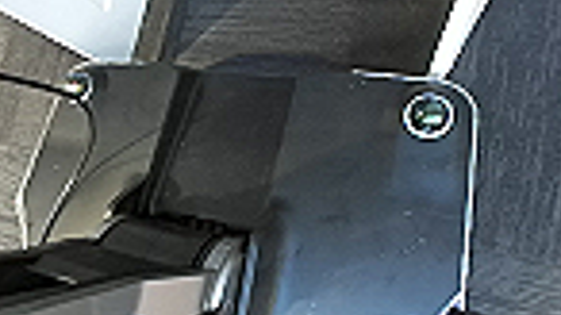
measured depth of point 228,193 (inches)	19.0
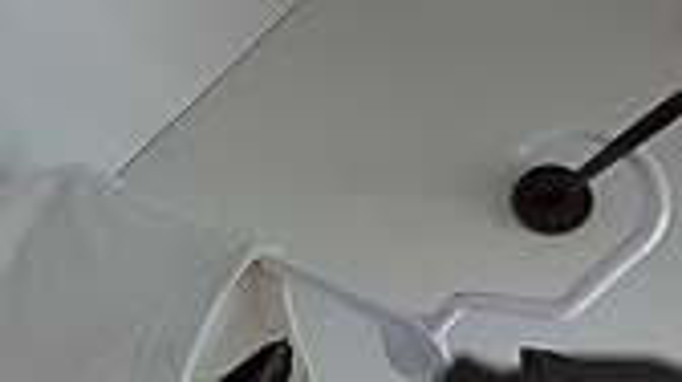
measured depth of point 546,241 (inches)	7.9
